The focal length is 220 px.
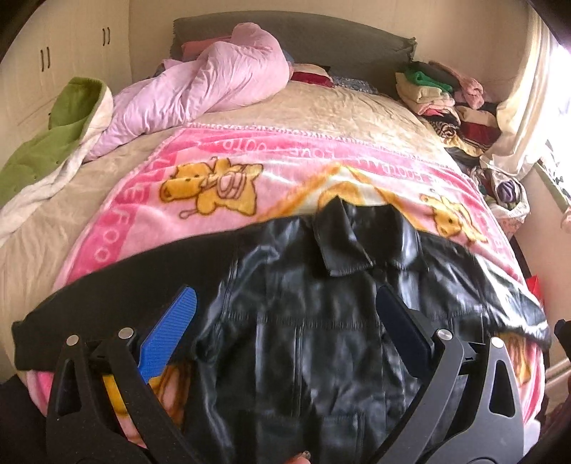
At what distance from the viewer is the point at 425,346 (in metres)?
0.061

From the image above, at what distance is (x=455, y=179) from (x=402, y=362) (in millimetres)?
658

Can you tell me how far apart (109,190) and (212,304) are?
431 millimetres

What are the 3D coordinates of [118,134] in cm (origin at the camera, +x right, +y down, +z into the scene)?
(-54.6, -30.5, 52.2)

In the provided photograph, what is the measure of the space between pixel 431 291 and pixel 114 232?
55.0cm

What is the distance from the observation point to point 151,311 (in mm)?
216

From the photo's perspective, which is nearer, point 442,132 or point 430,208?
point 430,208

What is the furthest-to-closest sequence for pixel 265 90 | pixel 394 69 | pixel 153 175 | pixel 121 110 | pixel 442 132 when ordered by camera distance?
pixel 394 69 → pixel 442 132 → pixel 265 90 → pixel 121 110 → pixel 153 175

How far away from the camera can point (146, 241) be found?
0.306 metres

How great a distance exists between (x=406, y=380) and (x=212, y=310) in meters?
0.259

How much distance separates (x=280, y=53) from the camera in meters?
0.801

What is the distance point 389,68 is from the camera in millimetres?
1332

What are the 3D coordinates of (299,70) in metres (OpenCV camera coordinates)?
(0.111, -1.150, 1.309)

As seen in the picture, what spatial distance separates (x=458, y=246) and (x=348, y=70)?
172.2cm

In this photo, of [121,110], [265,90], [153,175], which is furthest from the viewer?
[265,90]

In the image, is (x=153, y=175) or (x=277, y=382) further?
(x=153, y=175)

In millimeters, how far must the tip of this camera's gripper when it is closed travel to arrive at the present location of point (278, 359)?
144

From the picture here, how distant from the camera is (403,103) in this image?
4.437 feet

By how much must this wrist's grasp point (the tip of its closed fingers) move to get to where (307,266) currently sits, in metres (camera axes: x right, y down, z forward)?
(0.032, 0.020, 0.171)

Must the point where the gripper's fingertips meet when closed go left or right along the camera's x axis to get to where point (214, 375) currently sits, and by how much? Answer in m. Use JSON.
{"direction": "left", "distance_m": 0.078}

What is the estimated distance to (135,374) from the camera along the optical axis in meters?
0.045

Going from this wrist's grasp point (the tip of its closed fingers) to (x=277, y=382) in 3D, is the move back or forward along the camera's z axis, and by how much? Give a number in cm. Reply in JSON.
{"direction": "forward", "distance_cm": 6.8}

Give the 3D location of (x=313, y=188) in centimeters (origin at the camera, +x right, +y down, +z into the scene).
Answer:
(5.7, -7.8, 43.8)

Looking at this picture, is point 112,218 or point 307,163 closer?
point 112,218

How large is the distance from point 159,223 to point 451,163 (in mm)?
1002

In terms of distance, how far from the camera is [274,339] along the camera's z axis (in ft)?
0.765

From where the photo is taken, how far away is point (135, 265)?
0.847 feet
